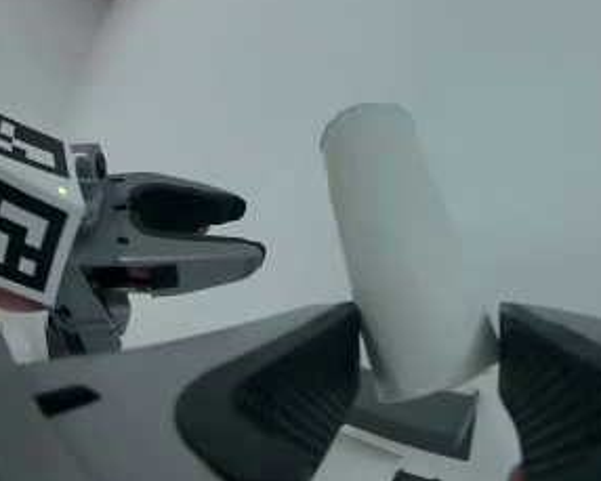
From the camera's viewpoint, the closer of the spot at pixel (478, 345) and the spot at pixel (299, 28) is the spot at pixel (478, 345).
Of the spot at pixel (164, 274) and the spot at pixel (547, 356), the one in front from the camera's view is the spot at pixel (547, 356).
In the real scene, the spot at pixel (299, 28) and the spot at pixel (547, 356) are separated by 58.3 cm, point to point.
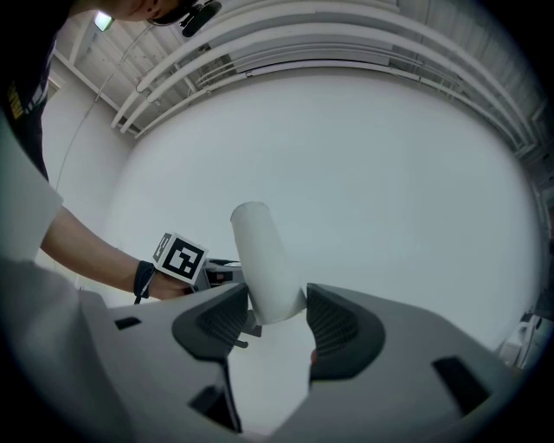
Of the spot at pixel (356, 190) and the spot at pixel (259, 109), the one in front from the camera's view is the spot at pixel (356, 190).
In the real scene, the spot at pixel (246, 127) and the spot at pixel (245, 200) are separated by 39.3 cm, point to point.
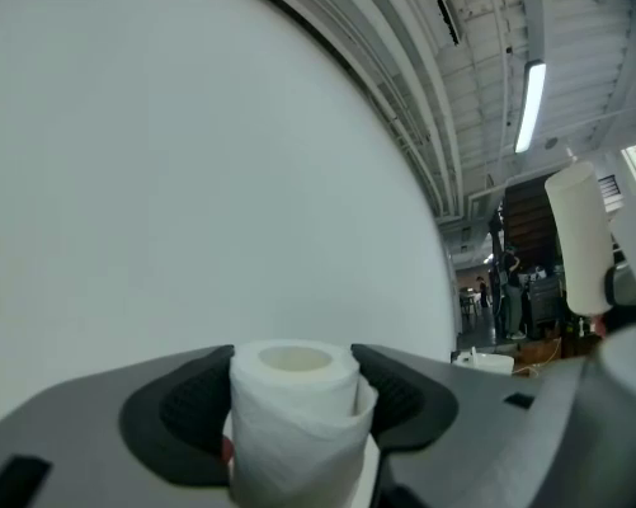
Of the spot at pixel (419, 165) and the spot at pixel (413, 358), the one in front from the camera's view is the spot at pixel (413, 358).
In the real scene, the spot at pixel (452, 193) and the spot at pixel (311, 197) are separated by 287.8 cm, point to point.
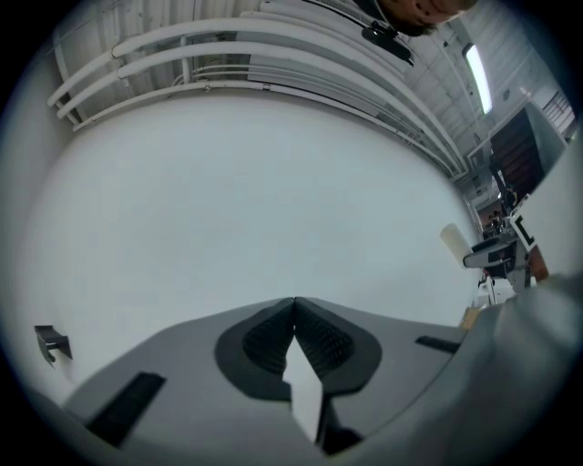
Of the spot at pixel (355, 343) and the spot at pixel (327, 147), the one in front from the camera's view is the spot at pixel (355, 343).
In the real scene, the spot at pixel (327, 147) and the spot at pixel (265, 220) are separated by 51.8 cm, point to point.
